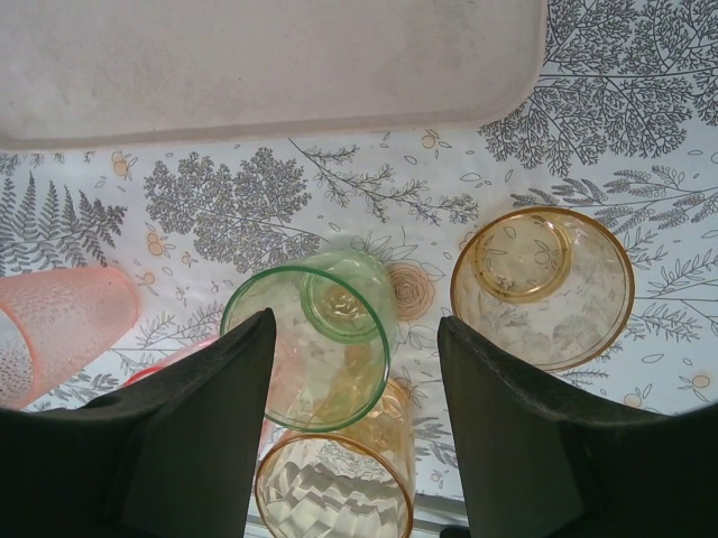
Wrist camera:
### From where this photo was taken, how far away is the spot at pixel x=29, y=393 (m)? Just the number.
0.241

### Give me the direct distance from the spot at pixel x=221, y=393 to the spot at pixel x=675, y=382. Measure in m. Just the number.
0.272

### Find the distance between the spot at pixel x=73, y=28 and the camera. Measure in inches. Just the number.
11.2

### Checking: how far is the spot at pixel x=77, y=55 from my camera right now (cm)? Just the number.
28.7

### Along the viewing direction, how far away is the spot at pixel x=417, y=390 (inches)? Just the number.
11.6

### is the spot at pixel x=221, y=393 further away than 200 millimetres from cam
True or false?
False.

